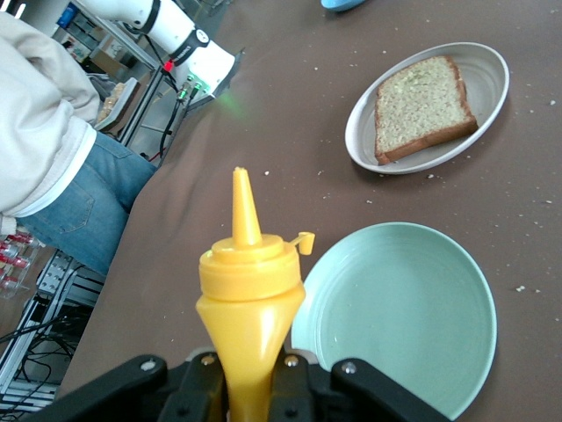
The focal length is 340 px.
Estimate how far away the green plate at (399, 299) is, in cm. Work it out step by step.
Real span ≈ 19.1 cm
Edges: (311, 272), (495, 345)
Span in the image = √((495 − 311)² + (345 − 272)²) = 198 px
Distance from the camera = focal length × real span ÷ span in the image = 340 × 19.1 ÷ 198 = 32.8 cm
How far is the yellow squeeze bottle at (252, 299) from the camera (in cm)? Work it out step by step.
Real span ≈ 3.5 cm
Edges: (200, 283), (295, 313)
Span in the image = √((295 − 200)² + (313 − 283)²) = 100 px
Distance from the camera = focal length × real span ÷ span in the image = 340 × 3.5 ÷ 100 = 11.9 cm
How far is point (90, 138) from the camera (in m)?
0.966
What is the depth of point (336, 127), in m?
0.542
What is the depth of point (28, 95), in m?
0.815
